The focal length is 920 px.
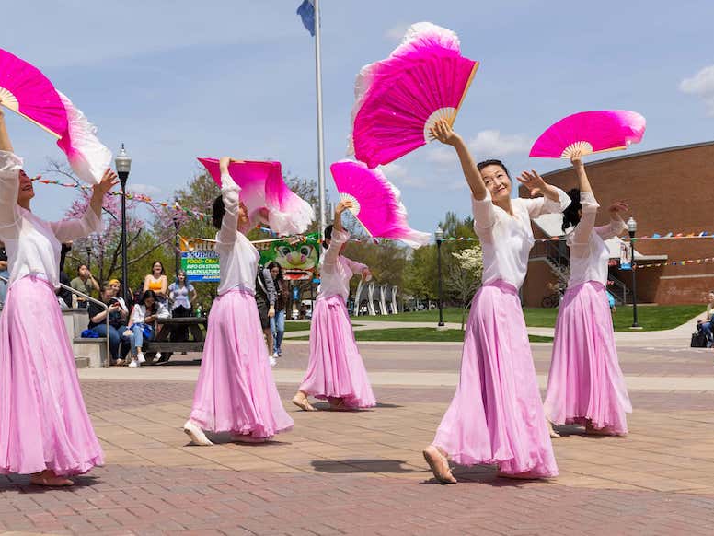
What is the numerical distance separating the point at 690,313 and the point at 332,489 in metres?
40.7

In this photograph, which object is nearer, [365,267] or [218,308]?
[218,308]

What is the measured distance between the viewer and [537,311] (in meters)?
58.4

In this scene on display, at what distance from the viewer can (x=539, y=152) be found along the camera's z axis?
8.56m

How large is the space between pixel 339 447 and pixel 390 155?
2.71m

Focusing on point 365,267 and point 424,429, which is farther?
point 365,267

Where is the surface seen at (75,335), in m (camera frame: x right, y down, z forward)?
(-5.91, 1.42, 19.51)

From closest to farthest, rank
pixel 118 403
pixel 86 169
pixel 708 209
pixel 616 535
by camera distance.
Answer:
pixel 616 535 < pixel 86 169 < pixel 118 403 < pixel 708 209

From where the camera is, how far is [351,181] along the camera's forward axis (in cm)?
1038

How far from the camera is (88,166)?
22.3 ft

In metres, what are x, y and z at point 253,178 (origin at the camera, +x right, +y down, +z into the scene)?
(-0.99, -0.86, 8.83)

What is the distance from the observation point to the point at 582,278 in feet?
29.3

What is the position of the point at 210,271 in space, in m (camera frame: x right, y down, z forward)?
(-4.97, 0.11, 31.33)

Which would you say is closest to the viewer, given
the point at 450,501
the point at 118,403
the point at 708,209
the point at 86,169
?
the point at 450,501

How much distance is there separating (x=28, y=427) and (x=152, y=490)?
925 millimetres

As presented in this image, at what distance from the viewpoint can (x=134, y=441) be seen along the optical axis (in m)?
8.50

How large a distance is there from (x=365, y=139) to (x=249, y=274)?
224cm

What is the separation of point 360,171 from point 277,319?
10900mm

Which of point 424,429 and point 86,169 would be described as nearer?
point 86,169

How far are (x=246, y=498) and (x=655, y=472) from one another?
9.54ft

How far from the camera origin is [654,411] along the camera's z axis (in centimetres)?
1041

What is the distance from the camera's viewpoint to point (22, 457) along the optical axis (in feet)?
20.1

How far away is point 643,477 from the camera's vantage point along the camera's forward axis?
6362 mm
